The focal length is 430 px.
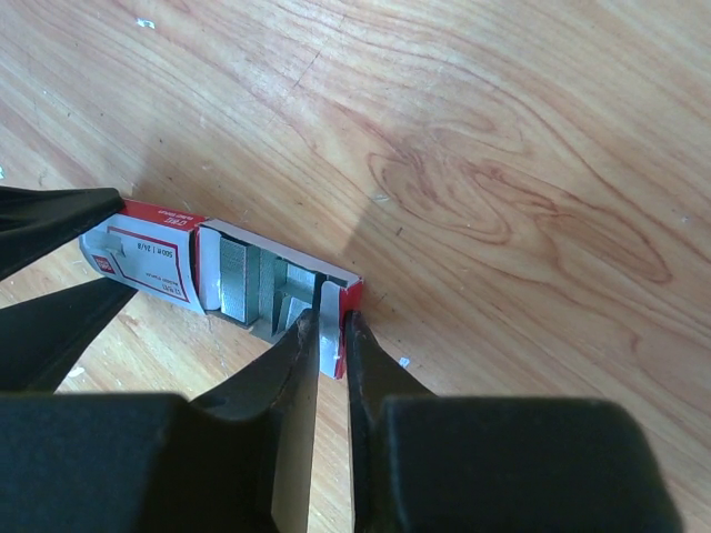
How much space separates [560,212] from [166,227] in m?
0.136

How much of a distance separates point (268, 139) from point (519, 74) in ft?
0.263

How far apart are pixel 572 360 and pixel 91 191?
18.6 cm

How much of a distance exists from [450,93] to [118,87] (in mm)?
136

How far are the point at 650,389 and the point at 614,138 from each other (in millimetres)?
66

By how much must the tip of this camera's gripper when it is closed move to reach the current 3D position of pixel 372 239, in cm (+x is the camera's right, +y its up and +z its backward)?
(1.3, 2.7, 1.1)

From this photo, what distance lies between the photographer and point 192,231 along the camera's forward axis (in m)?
0.160

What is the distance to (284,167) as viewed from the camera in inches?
5.72

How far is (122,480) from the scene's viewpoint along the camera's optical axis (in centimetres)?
3.0

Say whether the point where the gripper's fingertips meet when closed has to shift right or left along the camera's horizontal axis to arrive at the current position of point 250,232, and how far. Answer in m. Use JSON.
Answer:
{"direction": "left", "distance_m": 0.032}

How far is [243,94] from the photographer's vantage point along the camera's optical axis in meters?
0.143

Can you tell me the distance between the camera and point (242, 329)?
187 millimetres

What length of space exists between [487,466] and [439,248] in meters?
0.101

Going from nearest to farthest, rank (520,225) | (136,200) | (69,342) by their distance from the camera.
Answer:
(520,225) < (69,342) < (136,200)

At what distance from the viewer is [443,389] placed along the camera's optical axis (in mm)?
146

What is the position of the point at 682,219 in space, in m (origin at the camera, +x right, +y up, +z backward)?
(0.074, 0.010, -0.096)

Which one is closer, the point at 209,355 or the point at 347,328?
the point at 347,328

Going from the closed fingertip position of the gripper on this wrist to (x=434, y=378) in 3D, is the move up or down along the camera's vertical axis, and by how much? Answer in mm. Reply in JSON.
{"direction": "down", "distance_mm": 19}

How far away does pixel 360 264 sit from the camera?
144 millimetres

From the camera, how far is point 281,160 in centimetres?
14.5

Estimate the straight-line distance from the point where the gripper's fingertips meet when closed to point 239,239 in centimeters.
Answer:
4.5

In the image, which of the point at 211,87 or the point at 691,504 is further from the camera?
the point at 211,87

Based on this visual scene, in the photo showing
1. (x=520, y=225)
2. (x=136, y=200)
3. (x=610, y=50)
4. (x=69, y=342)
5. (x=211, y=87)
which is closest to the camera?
(x=610, y=50)

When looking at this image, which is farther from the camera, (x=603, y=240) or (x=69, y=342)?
(x=69, y=342)

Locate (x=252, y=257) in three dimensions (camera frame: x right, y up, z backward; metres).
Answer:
(-0.036, 0.002, -0.156)

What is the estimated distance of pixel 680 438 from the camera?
11.3 cm

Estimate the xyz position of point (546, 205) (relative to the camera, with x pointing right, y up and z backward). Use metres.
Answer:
(0.049, 0.015, -0.109)
